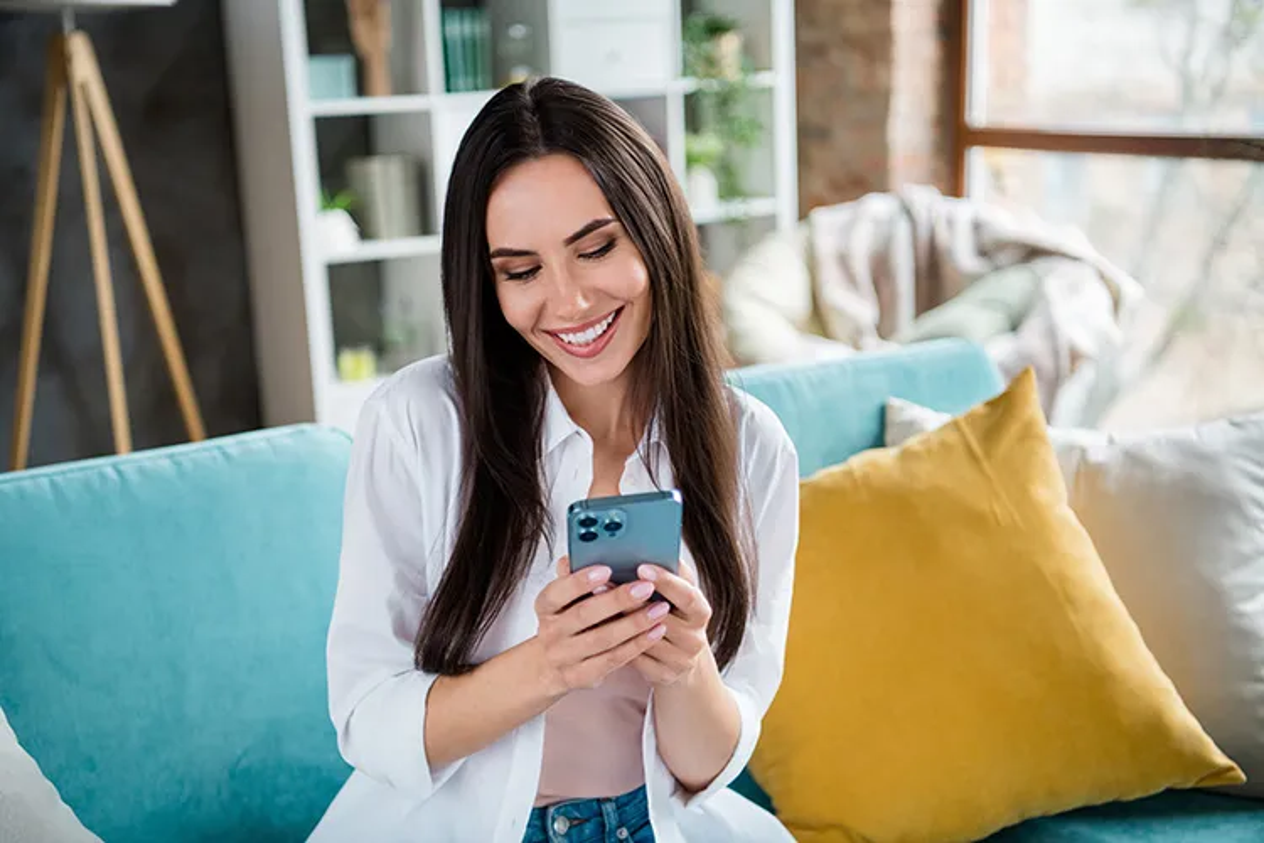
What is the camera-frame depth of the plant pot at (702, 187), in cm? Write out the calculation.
Opposite edges: (702, 165), (702, 210)
Actual span across the view ~ 13.8 cm
Span in pixels = 210 - 165 = 45 px
Focal length ~ 1380 px
Depth = focal length * actual span / span in pixels = 1380 * 13.8 / 45 = 423.2 cm
